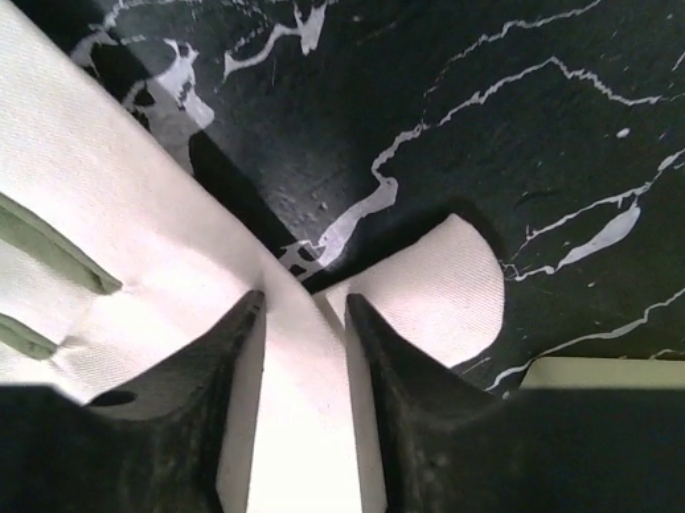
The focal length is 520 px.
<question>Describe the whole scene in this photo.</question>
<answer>A white fabric item with green trim lies on a dark, marble-patterned surface with pale veins. Two dark gripper fingers reach in from the bottom edge over the fabric, and a rounded flap of white cloth sticks out beside them. Part of a pale yellowish-green object is visible at the lower right.</answer>
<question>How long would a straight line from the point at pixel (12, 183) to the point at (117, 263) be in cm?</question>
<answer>~3.1 centimeters.</answer>
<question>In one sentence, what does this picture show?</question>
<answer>A dark two-fingered gripper is positioned over a white cloth item with green trim on a black marble-patterned surface.</answer>
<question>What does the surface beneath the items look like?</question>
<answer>Black marble with white veins</answer>
